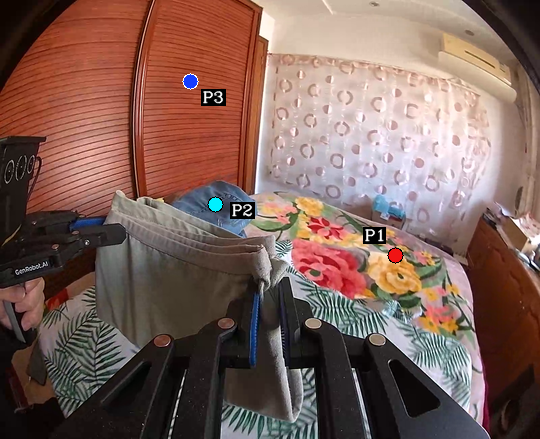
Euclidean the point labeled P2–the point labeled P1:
97 cm
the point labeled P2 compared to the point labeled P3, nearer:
the point labeled P2
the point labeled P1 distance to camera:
95 cm
